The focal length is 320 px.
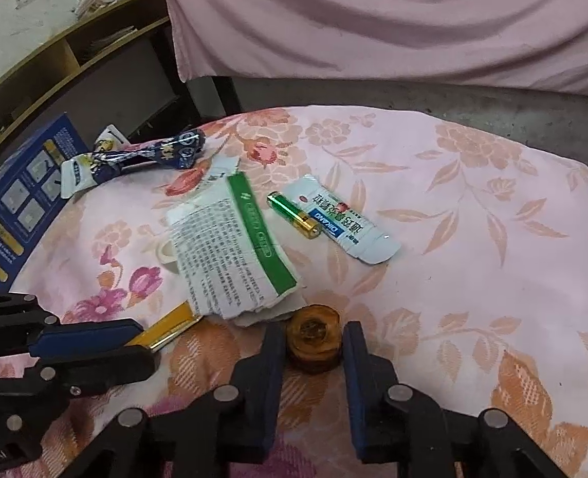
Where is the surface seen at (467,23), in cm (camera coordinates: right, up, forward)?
(43.1, 56.3, 57.9)

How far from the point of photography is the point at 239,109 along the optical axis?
1309mm

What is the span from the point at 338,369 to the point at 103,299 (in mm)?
131

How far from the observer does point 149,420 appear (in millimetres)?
69

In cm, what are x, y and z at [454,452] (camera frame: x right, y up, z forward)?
(4.1, -5.4, 5.9)

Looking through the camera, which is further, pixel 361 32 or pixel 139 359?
pixel 361 32

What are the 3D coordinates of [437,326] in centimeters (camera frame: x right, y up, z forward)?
(5.8, -3.5, 11.6)

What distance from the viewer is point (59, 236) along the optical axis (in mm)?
210

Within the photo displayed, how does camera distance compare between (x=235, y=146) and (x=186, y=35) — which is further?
(x=186, y=35)

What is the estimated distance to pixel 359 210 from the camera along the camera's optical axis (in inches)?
6.85

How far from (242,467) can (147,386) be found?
55 mm

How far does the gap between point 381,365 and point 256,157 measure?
17.6cm

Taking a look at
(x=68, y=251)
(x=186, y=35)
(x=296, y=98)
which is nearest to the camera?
(x=68, y=251)

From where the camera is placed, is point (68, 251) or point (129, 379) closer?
point (129, 379)

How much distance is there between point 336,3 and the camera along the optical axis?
702 mm

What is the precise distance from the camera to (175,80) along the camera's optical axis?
4.213ft

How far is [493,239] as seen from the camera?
137 mm

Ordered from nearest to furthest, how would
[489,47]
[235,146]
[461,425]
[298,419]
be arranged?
[461,425] → [298,419] → [235,146] → [489,47]

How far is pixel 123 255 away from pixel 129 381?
86 mm

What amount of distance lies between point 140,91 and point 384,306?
146.4 centimetres

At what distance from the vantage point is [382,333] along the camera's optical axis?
0.394 feet

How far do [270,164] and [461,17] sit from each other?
768mm

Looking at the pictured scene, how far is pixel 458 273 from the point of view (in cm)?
13.1
